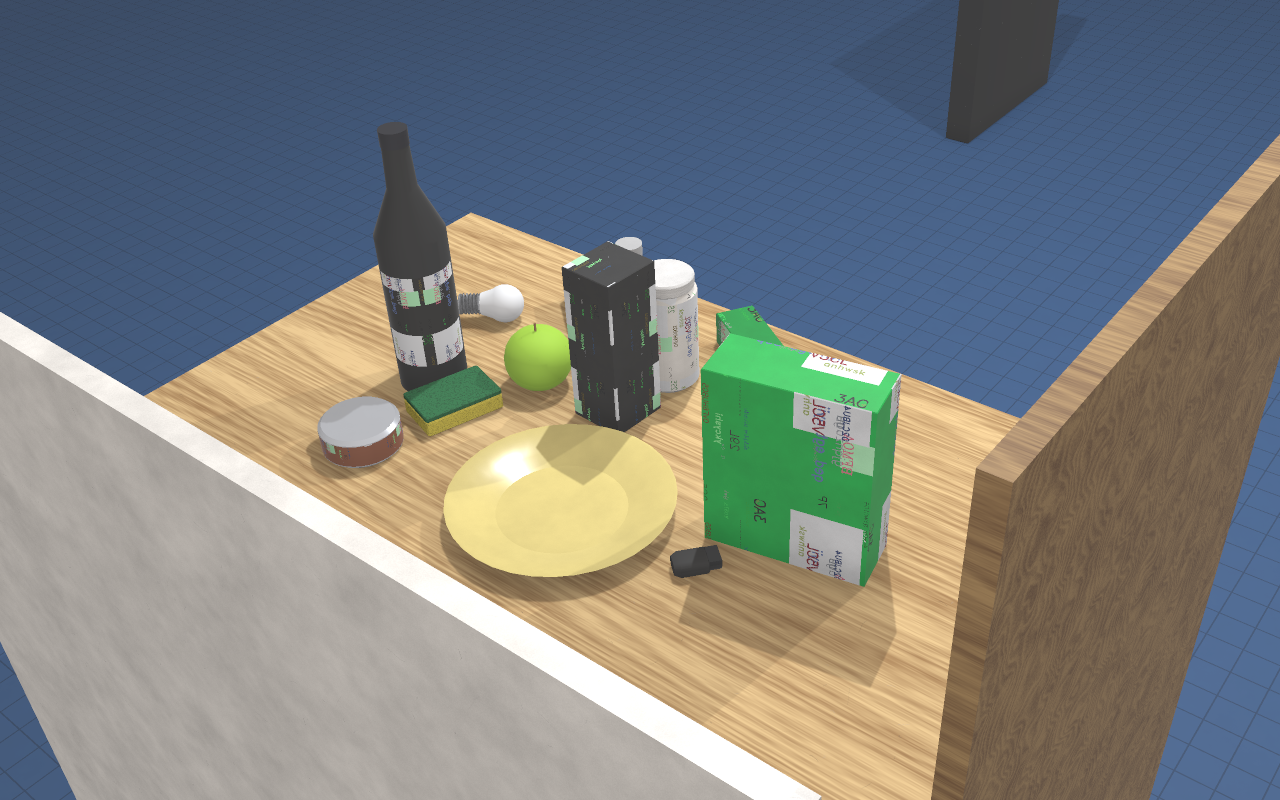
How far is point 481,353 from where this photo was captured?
150.2 centimetres

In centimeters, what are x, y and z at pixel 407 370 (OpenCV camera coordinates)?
(-25.4, -3.2, 142.6)

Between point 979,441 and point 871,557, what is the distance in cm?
23.6

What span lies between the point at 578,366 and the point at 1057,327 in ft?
5.04

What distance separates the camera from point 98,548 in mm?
1042

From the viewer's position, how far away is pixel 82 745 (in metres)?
1.44

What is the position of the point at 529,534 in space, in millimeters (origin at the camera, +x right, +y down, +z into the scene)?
(-105, 128, 1241)

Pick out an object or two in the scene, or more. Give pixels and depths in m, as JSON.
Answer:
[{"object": "bulb", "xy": [493, 303], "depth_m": 1.526}, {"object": "box", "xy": [798, 456], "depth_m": 1.119}]

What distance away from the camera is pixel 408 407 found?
1402mm

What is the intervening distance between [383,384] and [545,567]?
37.9cm

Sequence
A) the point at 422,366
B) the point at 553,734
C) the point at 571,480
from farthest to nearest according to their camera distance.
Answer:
the point at 422,366
the point at 571,480
the point at 553,734

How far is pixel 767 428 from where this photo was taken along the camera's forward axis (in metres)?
1.12

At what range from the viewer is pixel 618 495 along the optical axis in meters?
1.28

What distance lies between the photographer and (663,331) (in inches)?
53.87

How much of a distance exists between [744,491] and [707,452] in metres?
0.05

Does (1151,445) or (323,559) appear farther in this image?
(1151,445)

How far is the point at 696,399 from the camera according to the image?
1410 millimetres

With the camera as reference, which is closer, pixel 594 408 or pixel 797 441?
pixel 797 441
